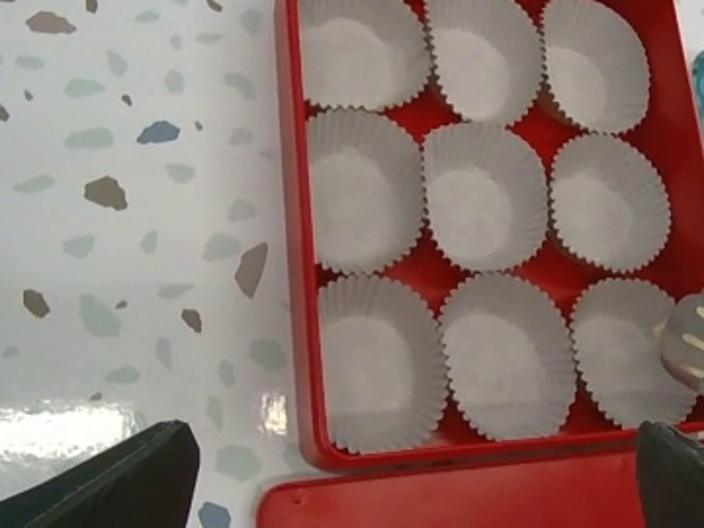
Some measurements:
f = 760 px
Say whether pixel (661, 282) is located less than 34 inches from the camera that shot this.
Yes
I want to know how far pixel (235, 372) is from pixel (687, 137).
9.9 inches
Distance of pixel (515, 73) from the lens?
15.9 inches
